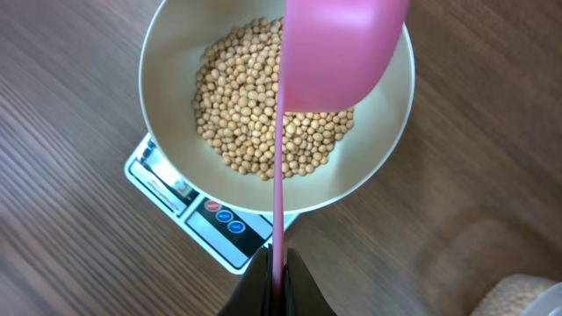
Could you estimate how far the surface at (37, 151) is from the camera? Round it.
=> 0.29m
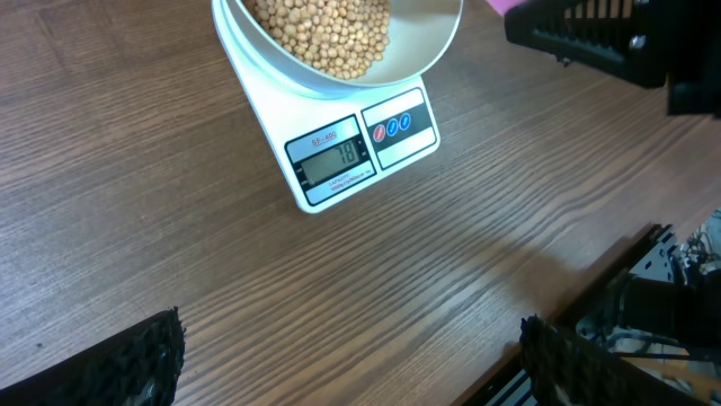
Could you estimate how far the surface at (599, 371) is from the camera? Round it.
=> 0.07m
